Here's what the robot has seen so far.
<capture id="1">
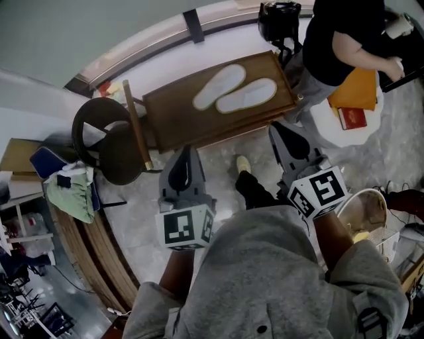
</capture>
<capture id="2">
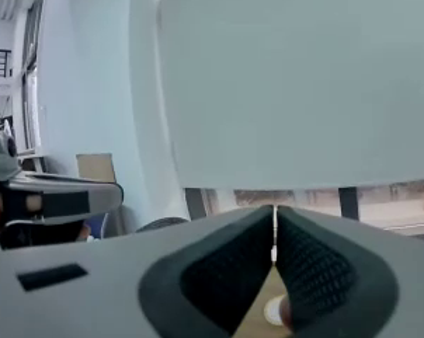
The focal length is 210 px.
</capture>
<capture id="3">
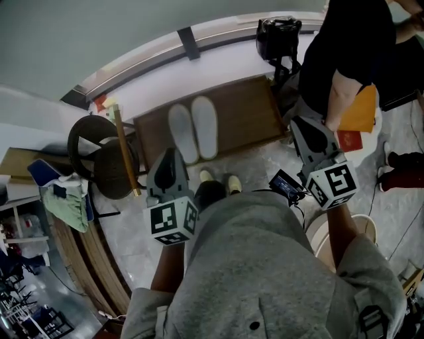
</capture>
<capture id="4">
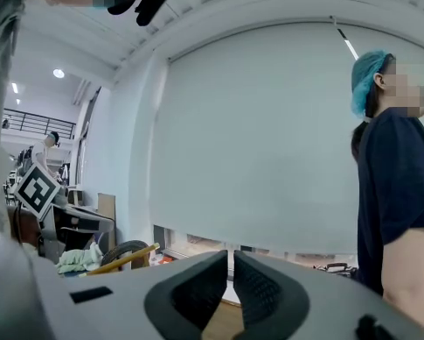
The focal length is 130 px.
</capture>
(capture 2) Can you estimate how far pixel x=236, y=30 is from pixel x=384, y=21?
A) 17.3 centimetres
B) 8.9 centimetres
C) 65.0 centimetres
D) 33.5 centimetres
C) 65.0 centimetres
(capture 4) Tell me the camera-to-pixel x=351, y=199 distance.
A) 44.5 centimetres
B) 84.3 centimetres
A) 44.5 centimetres
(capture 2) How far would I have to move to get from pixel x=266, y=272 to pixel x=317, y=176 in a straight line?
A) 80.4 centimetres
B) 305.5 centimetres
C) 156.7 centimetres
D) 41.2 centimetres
A) 80.4 centimetres
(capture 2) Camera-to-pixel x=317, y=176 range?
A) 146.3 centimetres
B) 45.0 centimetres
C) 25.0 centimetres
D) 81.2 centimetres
D) 81.2 centimetres
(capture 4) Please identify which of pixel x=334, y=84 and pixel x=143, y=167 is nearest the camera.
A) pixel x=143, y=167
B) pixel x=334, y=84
B) pixel x=334, y=84
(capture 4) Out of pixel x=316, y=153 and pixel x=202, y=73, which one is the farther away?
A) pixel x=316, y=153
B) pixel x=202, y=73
B) pixel x=202, y=73
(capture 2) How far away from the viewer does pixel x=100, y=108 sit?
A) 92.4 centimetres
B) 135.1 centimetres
B) 135.1 centimetres
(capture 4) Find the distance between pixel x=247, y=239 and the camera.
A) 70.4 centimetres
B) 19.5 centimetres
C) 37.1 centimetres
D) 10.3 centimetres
A) 70.4 centimetres
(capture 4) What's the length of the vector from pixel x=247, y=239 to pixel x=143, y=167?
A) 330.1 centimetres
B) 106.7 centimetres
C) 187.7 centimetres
B) 106.7 centimetres
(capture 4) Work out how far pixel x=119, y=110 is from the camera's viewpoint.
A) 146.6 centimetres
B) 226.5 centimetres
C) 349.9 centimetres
A) 146.6 centimetres
